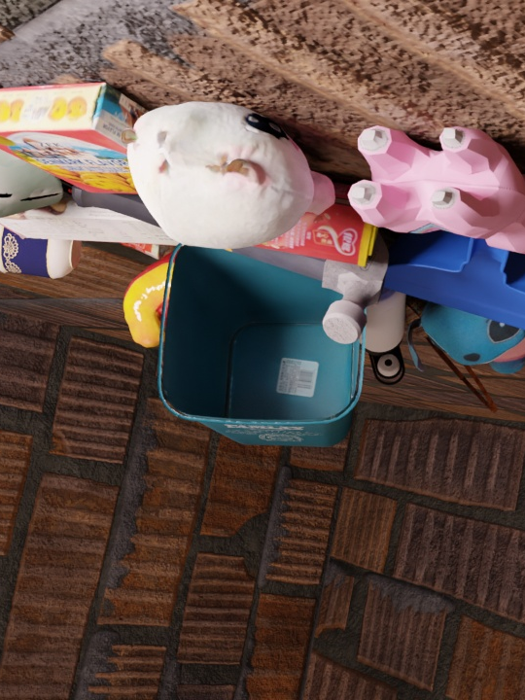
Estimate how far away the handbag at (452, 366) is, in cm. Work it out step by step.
Opposite edges: (408, 325), (496, 411)
Physical size ≈ 15.8 cm
Size in the image = √((496 − 408)² + (411 − 325)²) = 123 px
Focal length ≈ 890 px
Distance from the camera = focal length × physical size ÷ size in the image = 890 × 15.8 ÷ 123 = 114.3 cm
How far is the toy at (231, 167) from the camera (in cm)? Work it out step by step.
Opposite edges: (131, 178), (330, 179)
Physical size ≈ 14.7 cm
Size in the image = √((330 − 131)² + (179 − 178)²) = 199 px
Distance from the camera = focal length × physical size ÷ size in the image = 890 × 14.7 ÷ 199 = 65.7 cm
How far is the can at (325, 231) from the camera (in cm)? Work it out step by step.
Opposite edges: (260, 244), (367, 264)
Physical size ≈ 9.4 cm
Size in the image = √((367 − 260)² + (264 − 244)²) = 109 px
Distance from the camera = focal length × physical size ÷ size in the image = 890 × 9.4 ÷ 109 = 76.8 cm
